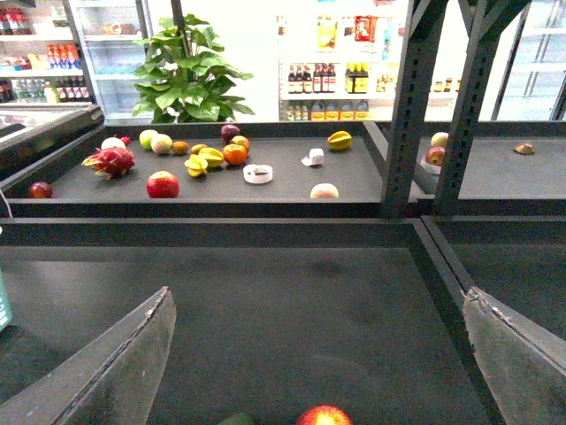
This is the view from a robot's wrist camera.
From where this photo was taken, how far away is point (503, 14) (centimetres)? 62.2 centimetres
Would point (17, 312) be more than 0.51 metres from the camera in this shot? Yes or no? Yes
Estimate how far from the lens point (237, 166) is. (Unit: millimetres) 1388 millimetres
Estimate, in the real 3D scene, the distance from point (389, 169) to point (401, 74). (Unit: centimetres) 21.2 centimetres
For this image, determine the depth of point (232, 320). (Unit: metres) 0.689 metres
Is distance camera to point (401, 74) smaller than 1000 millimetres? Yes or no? Yes
